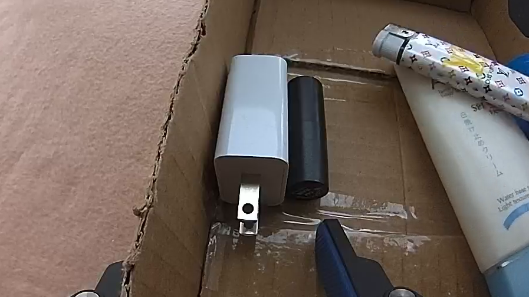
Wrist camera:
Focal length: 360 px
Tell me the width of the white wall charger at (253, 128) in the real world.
2.2 cm

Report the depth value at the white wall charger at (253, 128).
11.6 cm

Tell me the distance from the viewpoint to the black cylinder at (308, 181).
12.6 cm

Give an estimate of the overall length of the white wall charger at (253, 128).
6.5 cm

